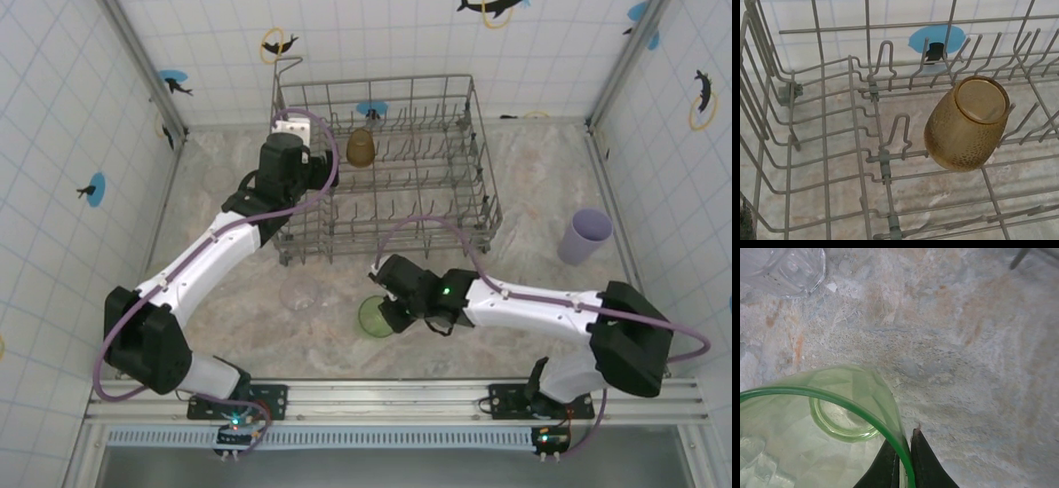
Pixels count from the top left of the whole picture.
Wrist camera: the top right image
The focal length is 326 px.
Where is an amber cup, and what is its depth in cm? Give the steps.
Pixel: (966, 124)
Opposite edges: (939, 165), (997, 82)
Apparent span = √((997 − 939)² + (165 − 82)²) = 101 px
Actual span ≈ 9.4 cm
Distance from the camera = focal length × actual span ÷ apparent span = 326 × 9.4 ÷ 101 = 30.3 cm
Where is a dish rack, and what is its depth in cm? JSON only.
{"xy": [821, 159], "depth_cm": 39.3}
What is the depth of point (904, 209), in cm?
36.5
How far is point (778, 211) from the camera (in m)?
0.36
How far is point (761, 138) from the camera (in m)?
0.33
